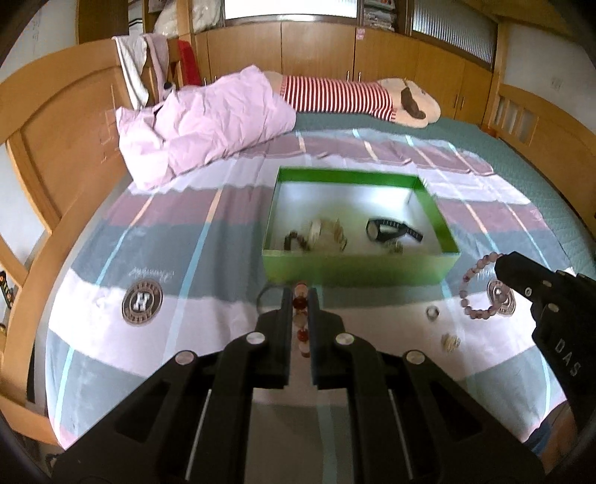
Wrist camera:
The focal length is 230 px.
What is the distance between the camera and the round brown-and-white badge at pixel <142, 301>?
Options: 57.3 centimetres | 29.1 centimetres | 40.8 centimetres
29.1 centimetres
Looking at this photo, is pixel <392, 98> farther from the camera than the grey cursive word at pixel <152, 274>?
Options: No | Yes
Yes
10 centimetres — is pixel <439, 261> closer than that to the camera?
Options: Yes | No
No
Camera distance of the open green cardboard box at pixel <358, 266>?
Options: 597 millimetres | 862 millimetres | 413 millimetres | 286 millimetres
286 millimetres
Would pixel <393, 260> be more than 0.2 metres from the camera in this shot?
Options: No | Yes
Yes
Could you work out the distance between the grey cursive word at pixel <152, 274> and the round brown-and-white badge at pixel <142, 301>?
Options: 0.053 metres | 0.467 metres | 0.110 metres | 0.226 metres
0.053 metres
